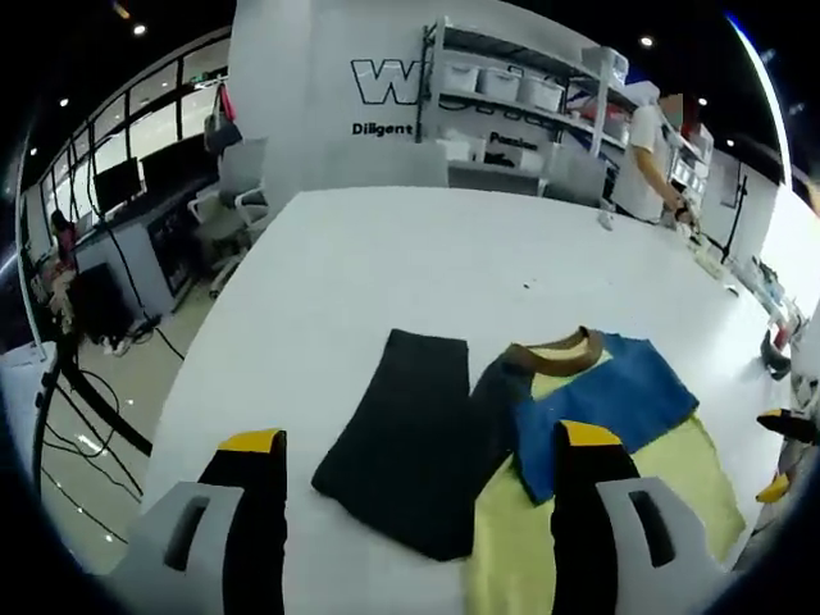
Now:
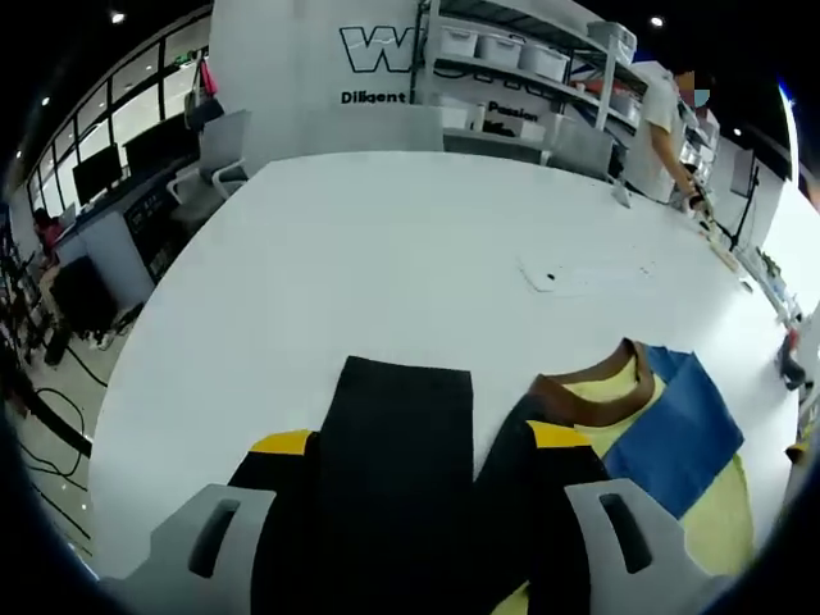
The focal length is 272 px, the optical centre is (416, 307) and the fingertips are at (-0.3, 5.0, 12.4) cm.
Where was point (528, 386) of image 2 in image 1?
[504, 349]
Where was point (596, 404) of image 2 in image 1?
[551, 360]
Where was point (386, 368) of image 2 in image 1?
[414, 338]
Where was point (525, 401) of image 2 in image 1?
[501, 357]
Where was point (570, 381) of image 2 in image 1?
[536, 348]
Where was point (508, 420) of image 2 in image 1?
[491, 366]
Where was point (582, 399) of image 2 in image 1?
[541, 357]
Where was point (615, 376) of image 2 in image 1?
[572, 348]
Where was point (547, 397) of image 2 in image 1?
[516, 355]
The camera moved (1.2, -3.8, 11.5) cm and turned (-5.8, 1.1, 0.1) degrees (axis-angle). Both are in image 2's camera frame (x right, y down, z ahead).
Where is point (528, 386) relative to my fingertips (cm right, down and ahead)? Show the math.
Match in image 1: (504, 349)
Lens distortion: small
Corrected for the turn = (504, 349) rotated by (5.8, -1.1, -0.1) degrees = (497, 321)
Parallax in y = 321 - 386 = -65 px
Pixels from centre = 321 - 307 = 14 px
Depth = (focal length * move down - pixels from centre * move ahead) / parallax = (272 * (-3.8) - 14 * 11.5) / (-65) = (-1033.6 - 161) / (-65) = -1194.6 / (-65) = 18.4 cm
Right of the camera ≈ 8.3 cm
Down from the camera ≈ 5.8 cm
From the fingertips = (right, down, depth) - fingertips = (8.3, 5.8, 18.4) - (-0.3, 5.0, 12.4) = (8.6, 0.8, 6.0) cm
Between the fingers? no
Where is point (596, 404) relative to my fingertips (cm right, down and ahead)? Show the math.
Match in image 1: (551, 360)
Lens distortion: too large to triangulate
Depth ≈ 15.2 cm
Right of the camera ≈ 12.7 cm
Down from the camera ≈ 6.8 cm
From the fingertips = (right, down, depth) - fingertips = (12.7, 6.8, 15.2) - (-0.3, 5.0, 12.4) = (13.0, 1.8, 2.8) cm
Between the fingers? no
